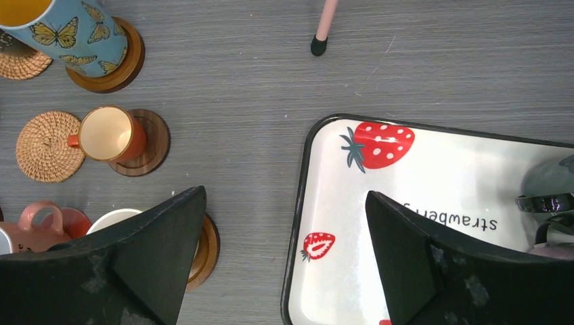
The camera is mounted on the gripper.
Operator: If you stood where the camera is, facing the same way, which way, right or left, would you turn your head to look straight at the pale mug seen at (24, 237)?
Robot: Left.
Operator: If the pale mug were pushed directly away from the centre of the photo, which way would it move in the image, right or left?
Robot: Left.
